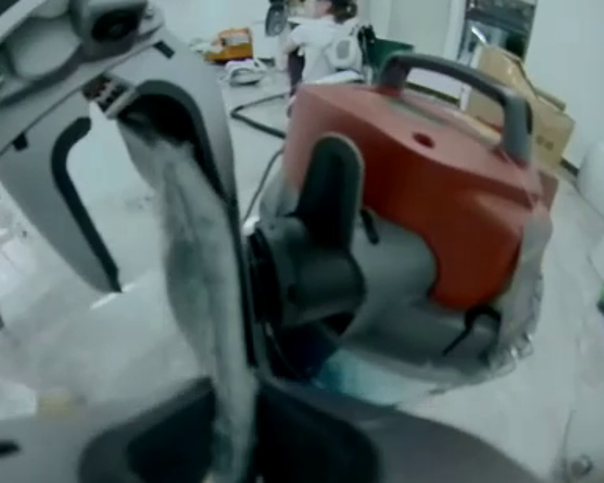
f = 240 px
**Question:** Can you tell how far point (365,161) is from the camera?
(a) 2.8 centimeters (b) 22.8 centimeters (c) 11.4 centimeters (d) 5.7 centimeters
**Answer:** c

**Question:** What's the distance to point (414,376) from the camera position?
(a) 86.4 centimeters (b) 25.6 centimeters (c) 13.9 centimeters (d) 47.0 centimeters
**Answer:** c

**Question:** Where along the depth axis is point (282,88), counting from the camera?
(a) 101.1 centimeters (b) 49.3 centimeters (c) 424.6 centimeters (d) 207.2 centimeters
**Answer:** d

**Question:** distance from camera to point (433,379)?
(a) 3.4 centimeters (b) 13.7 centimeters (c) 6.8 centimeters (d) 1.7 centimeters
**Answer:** b

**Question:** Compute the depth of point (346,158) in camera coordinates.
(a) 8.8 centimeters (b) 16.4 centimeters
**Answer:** a

